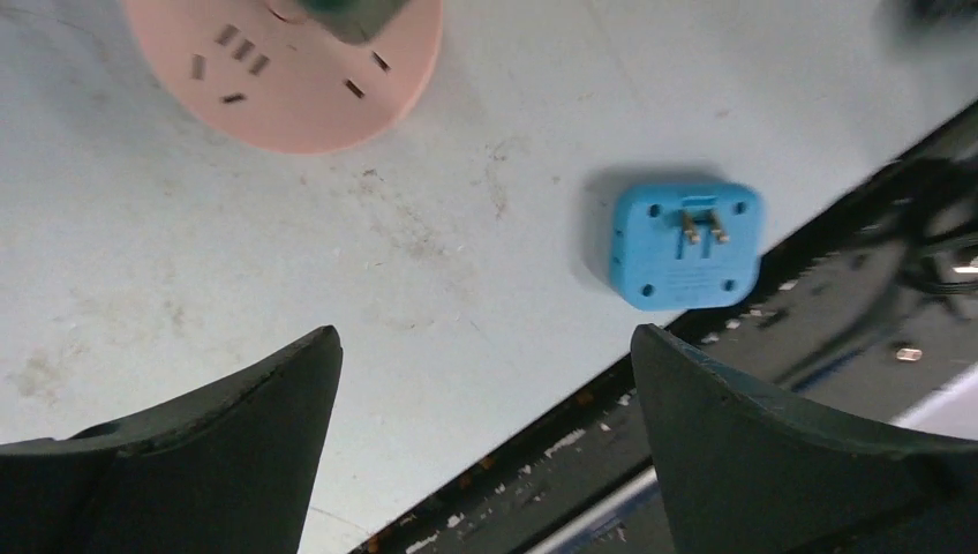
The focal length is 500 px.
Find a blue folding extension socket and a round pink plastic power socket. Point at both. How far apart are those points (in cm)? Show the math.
Blue folding extension socket: pixel (687, 225), depth ≈ 21.4 cm
Round pink plastic power socket: pixel (228, 52), depth ≈ 16.5 cm
Difference in the image plane ≈ 18.1 cm
Depth difference = 21.4 − 16.5 = 4.9 cm
Straight-line distance = √(difference in the image plane² + depth difference²) = √(18.1² + 4.9²) = 18.8 cm
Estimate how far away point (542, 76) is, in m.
0.20
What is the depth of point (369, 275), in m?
0.22
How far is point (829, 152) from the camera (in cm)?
23.1
